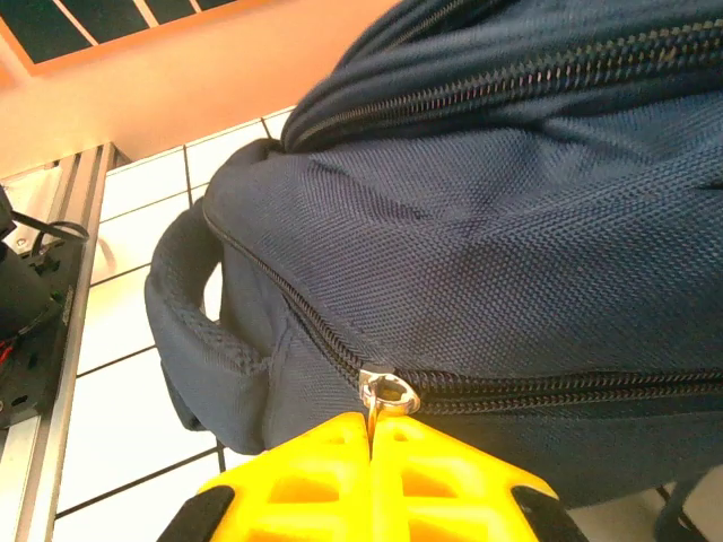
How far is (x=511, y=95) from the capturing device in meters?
0.086

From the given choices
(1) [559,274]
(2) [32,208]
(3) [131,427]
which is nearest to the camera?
(1) [559,274]

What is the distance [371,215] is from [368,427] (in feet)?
0.136

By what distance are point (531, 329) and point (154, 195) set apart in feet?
1.569

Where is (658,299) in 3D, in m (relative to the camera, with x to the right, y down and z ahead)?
(0.050, 0.004, 0.075)

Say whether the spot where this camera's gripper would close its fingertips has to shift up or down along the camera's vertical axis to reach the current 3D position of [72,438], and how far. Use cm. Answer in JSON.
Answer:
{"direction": "down", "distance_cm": 7.1}

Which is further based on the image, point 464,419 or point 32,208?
point 32,208

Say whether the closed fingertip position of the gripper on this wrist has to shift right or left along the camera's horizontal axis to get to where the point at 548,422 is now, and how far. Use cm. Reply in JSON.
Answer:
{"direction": "right", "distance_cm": 3.9}

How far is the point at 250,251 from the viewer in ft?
0.389

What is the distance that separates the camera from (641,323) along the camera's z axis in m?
0.077

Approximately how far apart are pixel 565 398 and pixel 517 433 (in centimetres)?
1.5

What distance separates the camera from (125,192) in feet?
1.616

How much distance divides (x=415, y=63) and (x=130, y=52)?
567mm

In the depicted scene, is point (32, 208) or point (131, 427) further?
point (32, 208)

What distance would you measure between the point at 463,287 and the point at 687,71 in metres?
0.053

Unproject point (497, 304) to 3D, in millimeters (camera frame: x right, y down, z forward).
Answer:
(24, 5, 79)

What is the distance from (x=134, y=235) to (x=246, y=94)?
0.267m

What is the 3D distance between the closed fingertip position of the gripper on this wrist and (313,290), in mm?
35

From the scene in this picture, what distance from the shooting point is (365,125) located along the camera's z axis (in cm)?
10.3

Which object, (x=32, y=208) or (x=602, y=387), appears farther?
(x=32, y=208)

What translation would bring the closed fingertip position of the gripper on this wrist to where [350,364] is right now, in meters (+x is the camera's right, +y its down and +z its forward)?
(-0.004, -0.015, 0.004)

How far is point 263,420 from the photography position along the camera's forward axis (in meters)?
0.141

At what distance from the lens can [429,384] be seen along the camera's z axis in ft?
0.295

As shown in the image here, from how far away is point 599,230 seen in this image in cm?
7.3

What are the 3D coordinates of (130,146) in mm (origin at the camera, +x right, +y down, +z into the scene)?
(-309, -174, 594)

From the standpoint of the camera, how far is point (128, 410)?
29.2cm

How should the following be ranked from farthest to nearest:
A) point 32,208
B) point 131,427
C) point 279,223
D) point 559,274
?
point 32,208
point 131,427
point 279,223
point 559,274
